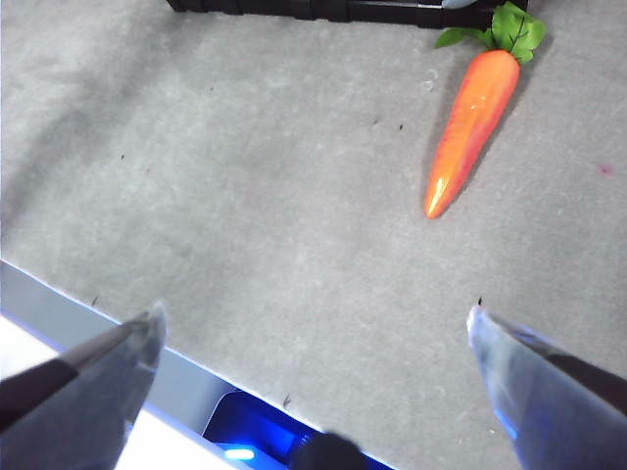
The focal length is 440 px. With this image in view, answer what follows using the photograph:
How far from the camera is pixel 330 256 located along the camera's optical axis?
367mm

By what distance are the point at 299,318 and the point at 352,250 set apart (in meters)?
0.071

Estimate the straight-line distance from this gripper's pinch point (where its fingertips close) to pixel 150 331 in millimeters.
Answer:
48

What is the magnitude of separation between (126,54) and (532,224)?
0.486 meters

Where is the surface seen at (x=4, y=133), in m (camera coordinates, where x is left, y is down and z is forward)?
(0.395, -0.125, 0.551)

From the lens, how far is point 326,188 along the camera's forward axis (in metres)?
0.389

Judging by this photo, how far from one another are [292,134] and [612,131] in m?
0.261

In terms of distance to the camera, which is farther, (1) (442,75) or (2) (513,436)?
(1) (442,75)

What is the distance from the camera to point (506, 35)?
35.6 cm

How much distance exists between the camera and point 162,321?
13.1 cm

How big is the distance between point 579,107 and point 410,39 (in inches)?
6.31

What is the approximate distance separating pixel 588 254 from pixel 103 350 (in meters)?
0.315

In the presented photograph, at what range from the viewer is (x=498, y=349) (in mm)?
116

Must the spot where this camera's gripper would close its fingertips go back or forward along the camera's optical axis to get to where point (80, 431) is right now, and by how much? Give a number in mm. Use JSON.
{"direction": "back", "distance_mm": 44}

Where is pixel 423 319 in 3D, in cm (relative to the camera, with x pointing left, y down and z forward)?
(-7.6, 6.4, 32.8)

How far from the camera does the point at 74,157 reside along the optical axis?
0.497 m

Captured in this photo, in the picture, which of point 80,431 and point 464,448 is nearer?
point 80,431

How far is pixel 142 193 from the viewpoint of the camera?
45.0 centimetres

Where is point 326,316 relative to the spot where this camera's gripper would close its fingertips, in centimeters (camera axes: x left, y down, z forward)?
(-0.4, 4.0, 21.7)

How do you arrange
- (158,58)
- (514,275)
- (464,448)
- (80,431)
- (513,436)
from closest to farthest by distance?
(80,431)
(513,436)
(464,448)
(514,275)
(158,58)

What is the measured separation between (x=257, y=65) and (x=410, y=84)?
166 millimetres

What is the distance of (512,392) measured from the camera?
4.34 inches

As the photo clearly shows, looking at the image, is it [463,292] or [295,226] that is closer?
[463,292]

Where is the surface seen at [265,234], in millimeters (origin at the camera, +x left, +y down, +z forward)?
(49, 1, 391)

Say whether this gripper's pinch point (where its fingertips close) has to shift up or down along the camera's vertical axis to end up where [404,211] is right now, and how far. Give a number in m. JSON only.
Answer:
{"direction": "up", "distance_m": 0.044}

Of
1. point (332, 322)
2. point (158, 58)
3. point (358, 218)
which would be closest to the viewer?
point (332, 322)

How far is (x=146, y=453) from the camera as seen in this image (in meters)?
0.361
